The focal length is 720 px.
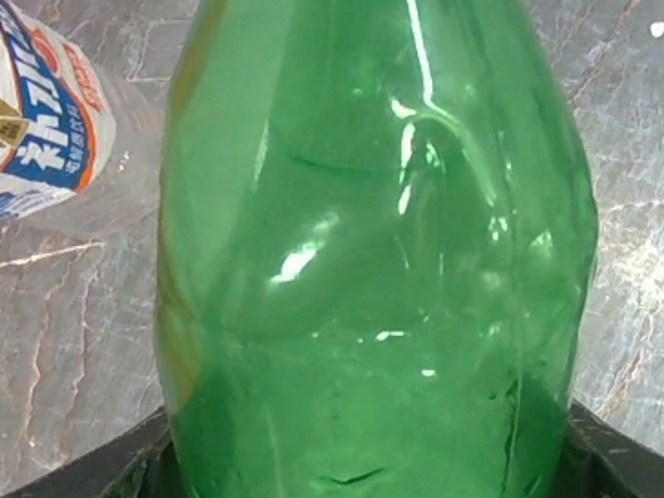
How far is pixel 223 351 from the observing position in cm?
7.8

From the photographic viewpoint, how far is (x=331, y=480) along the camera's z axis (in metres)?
0.081

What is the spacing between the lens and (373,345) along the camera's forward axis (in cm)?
7.5

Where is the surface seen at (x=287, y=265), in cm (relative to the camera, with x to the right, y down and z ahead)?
(-0.5, 0.2, 7.5)

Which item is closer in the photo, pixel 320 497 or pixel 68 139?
pixel 320 497

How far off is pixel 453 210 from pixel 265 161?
0.066 ft

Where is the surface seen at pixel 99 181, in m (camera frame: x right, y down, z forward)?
(-0.086, -0.025, 0.274)

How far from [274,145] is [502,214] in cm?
2.5

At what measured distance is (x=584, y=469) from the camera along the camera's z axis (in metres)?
0.097

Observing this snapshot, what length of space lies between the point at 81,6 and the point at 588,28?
9.40 inches

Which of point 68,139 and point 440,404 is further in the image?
point 68,139

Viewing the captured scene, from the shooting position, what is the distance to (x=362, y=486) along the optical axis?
0.081 m

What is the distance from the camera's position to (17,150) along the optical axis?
0.221 m

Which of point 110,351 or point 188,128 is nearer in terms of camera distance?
point 188,128

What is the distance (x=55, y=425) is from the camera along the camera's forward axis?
346mm

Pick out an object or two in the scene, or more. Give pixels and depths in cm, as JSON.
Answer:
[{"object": "green bottle", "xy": [374, 225], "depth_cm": 7.4}]

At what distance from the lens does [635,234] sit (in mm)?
314

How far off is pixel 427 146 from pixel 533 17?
0.926 feet
